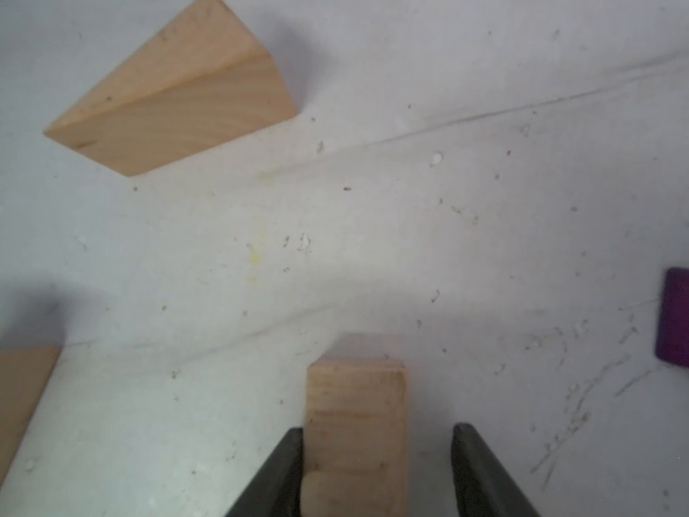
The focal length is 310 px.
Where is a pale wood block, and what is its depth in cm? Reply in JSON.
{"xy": [354, 484], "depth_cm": 8.1}
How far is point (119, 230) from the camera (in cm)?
11.0
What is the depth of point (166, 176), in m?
0.11
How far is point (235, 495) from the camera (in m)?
0.10
